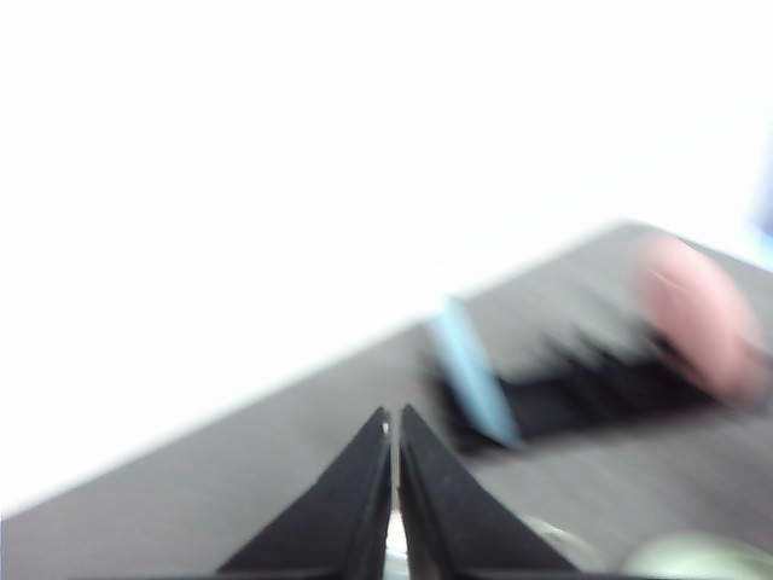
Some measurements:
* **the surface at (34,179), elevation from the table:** 38 cm
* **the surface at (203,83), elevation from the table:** 44 cm
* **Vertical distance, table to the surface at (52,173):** 38 cm
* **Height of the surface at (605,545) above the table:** 0 cm
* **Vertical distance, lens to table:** 57 cm
